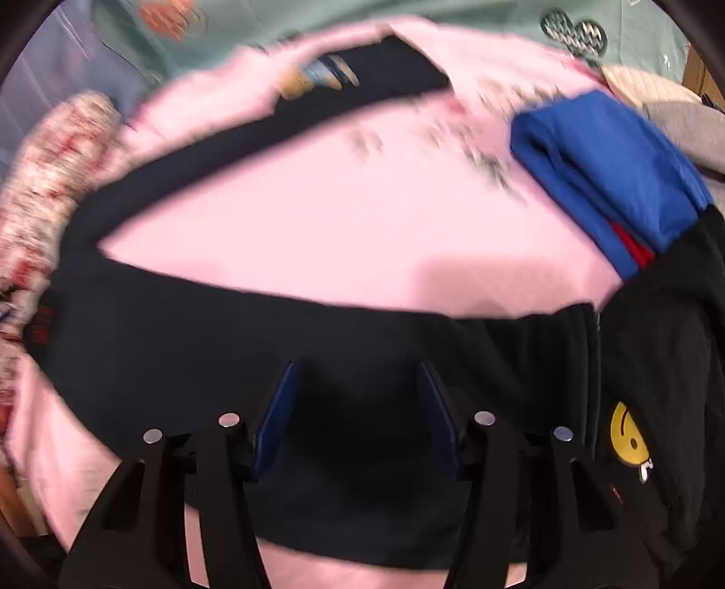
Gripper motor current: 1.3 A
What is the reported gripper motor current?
1.3 A
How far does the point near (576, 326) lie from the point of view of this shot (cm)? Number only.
11.5
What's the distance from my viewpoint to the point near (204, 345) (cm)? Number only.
15.0
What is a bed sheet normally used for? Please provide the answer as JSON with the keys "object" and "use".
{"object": "bed sheet", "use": "covering a mattress"}
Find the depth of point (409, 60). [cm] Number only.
20.5
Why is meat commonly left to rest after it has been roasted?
Resting allows the meat to retain more of its juices when it is carved.
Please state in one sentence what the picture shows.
The picture shows a robotic gripper positioned over a black garment laid out on a pink floral sheet, with other fabrics around it.
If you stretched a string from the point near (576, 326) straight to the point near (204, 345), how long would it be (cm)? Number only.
21.4
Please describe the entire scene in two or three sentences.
A black garment is spread out on a pink, floral-patterned sheet, with the two dark fingers of a gripper in the foreground. A folded blue cloth and another black fabric item bearing a yellow winking face lie to the right. A pale green fabric with printed designs is visible at the top, and a red and white patterned fabric is at the left.
